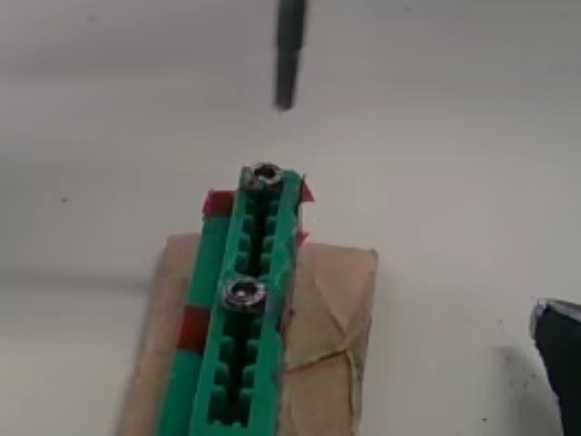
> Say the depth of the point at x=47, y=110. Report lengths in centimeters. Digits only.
14.2
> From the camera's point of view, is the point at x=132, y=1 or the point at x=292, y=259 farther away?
point at x=132, y=1
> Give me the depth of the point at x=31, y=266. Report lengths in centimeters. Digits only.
11.5
